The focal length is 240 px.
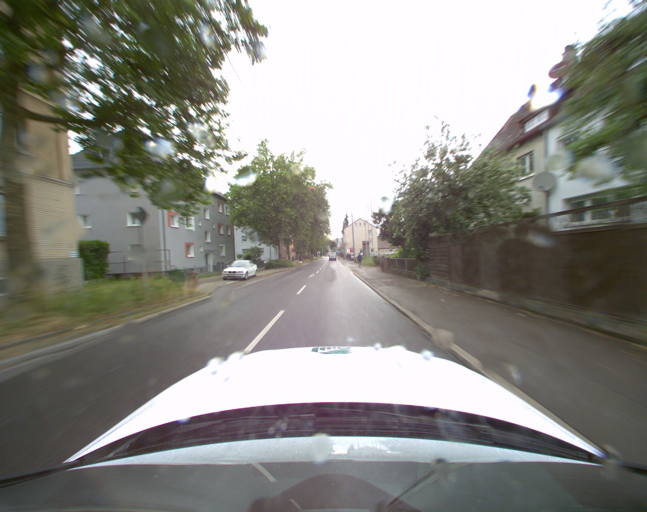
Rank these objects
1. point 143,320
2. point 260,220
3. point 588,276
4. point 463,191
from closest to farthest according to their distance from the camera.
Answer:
point 588,276, point 143,320, point 463,191, point 260,220

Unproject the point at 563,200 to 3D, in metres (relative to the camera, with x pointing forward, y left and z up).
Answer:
(11.33, -11.00, 2.48)

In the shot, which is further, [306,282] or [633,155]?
[306,282]

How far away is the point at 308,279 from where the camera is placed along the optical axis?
50.6ft

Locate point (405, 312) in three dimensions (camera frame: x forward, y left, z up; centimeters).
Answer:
(625, -200, -146)

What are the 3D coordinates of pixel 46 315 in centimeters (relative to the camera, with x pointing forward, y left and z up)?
(505, 588, -125)

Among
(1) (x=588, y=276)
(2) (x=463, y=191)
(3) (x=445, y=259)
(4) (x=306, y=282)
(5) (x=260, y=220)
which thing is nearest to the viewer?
(1) (x=588, y=276)

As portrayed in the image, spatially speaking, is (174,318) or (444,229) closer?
(174,318)

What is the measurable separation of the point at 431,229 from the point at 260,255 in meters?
35.2

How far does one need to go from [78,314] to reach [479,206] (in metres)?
13.0

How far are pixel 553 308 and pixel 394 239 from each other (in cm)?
995

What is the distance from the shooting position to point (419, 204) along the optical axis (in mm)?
10466

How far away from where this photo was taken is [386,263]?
19128 mm

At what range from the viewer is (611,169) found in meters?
6.50

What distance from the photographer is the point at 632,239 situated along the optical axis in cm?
345

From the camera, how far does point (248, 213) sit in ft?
85.9

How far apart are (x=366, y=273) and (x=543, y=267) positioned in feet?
43.9

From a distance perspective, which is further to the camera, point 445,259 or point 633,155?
point 445,259

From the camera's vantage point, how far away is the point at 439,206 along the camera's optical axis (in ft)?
32.1

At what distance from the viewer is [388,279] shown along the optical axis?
13.4m

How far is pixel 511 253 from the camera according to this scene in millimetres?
5841

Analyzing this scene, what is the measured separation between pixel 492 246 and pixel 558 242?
6.20ft

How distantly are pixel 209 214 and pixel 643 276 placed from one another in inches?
1270
